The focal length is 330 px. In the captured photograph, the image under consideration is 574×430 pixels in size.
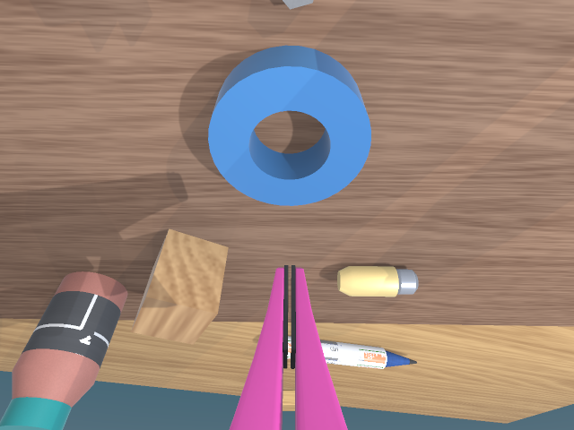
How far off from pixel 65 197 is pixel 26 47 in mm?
78

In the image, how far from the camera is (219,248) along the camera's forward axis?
20.0cm

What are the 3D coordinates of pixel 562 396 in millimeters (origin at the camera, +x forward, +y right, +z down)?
(424, 355, 234)

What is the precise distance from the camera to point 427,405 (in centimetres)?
45.4

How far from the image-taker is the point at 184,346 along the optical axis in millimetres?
313

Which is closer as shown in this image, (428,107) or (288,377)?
(428,107)

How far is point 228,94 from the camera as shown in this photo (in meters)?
0.11

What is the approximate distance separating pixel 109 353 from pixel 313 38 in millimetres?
342

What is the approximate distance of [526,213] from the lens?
18.3cm

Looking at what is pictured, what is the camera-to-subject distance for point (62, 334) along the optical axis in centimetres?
19.3

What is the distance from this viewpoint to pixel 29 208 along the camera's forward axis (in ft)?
0.59

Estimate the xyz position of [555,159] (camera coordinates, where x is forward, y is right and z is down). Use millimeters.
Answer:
(157, 128, -26)

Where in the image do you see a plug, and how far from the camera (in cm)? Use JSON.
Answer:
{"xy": [376, 281], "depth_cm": 20.4}

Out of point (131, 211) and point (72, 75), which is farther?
point (131, 211)

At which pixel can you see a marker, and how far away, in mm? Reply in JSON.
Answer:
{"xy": [359, 355], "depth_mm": 296}

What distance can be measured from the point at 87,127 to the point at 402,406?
502 millimetres

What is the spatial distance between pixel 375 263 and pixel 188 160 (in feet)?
0.44

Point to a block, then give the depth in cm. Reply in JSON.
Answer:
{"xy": [182, 289], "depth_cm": 17.2}

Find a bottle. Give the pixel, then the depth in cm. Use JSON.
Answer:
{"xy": [64, 352], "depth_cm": 18.8}

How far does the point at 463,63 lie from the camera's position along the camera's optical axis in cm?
12.5
